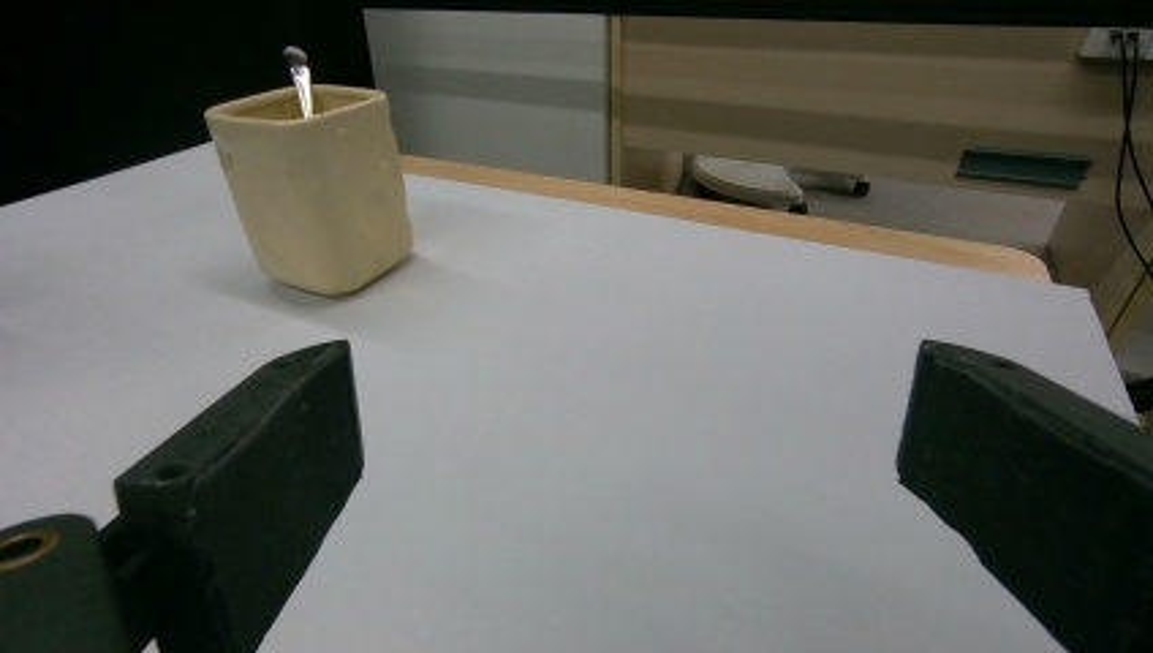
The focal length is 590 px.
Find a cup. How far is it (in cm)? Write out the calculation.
Pixel: (314, 178)
Edge pixels: (236, 210), (400, 169)
Apparent span = √((400 - 236)² + (210 - 169)²) = 169 px
Real span ≈ 9.8 cm
Distance = focal length · real span / apparent span = 590 · 9.8 / 169 = 34.2 cm
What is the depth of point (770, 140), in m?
1.392
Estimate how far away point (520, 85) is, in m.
1.575
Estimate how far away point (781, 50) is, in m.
1.275
